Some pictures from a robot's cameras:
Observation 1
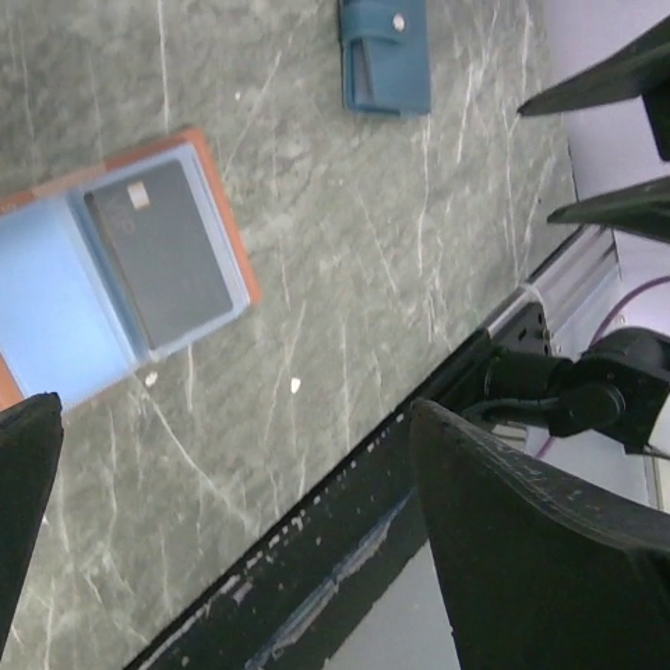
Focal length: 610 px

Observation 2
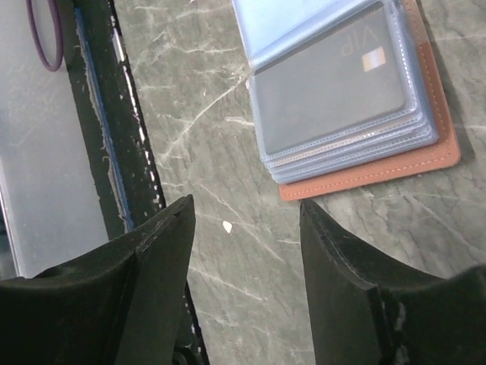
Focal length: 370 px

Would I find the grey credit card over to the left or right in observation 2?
Right
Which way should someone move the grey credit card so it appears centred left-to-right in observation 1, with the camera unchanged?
Right
